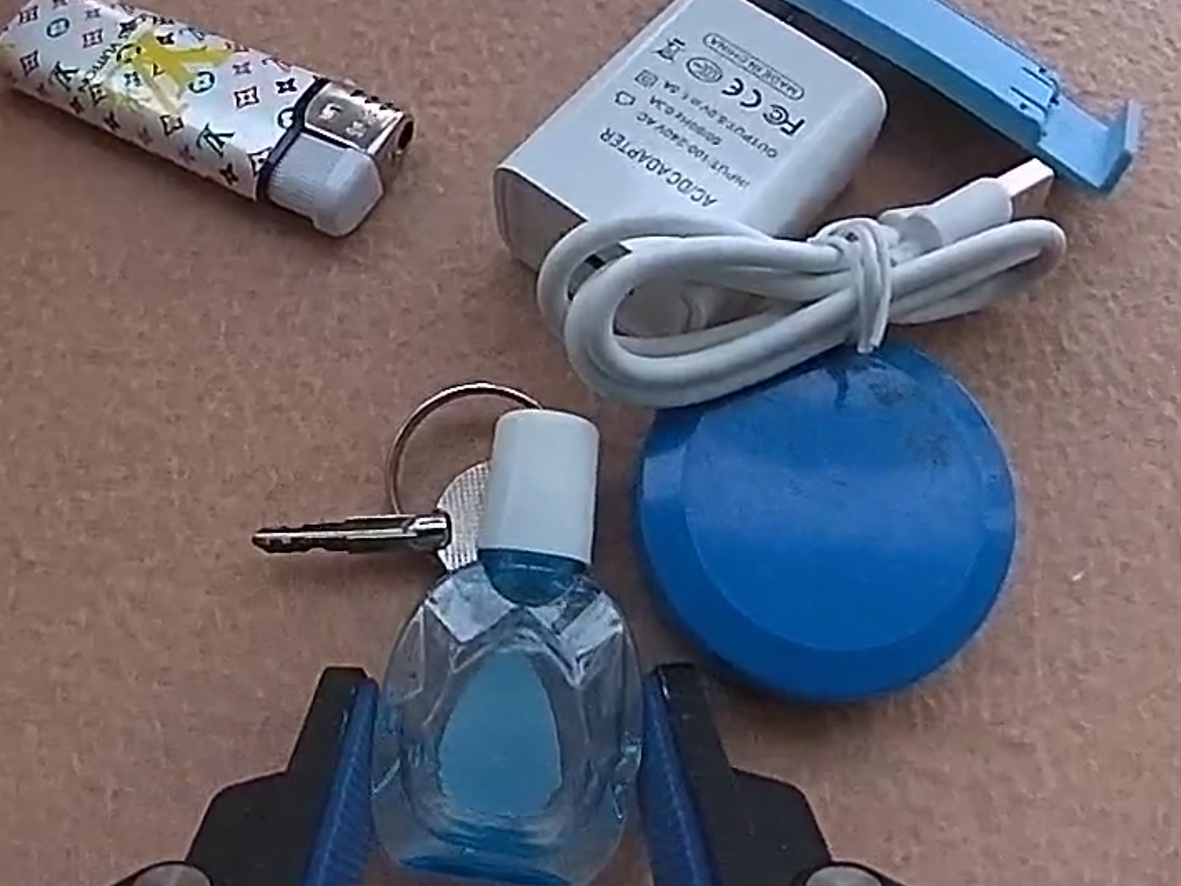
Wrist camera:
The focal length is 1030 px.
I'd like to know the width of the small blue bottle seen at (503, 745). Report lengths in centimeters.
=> 2.7 centimeters.
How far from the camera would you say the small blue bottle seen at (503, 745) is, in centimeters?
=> 10.8 centimeters.
